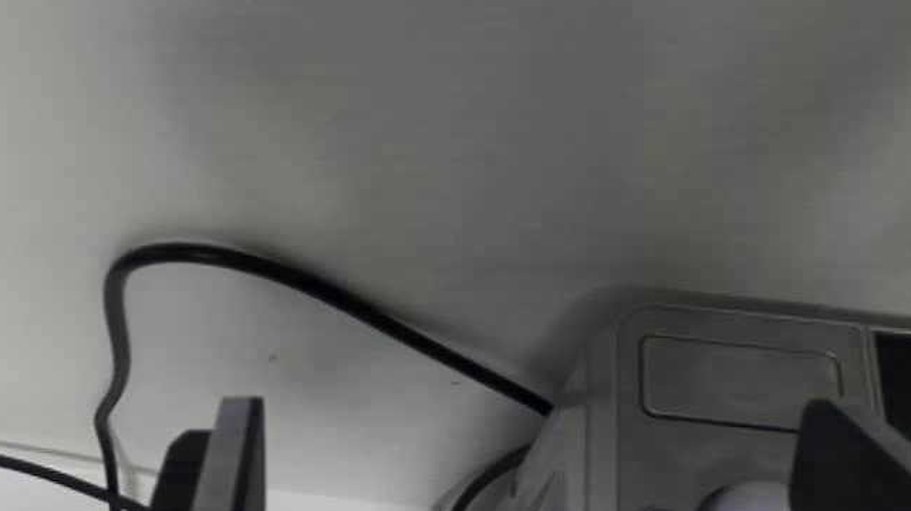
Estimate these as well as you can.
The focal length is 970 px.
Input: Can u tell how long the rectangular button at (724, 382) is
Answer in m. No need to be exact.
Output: Around 0.06 m.
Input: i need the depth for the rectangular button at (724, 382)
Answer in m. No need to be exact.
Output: Around 0.29 m.
